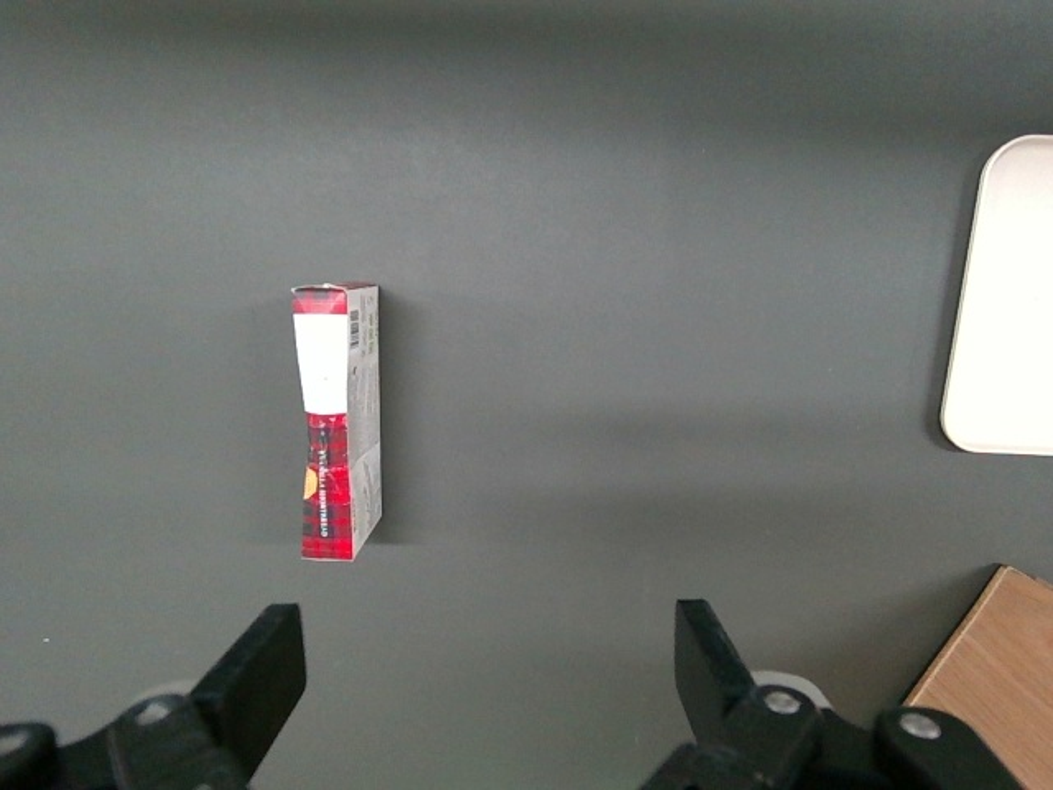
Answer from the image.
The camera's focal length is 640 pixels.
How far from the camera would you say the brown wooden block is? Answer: Close to 536 mm.
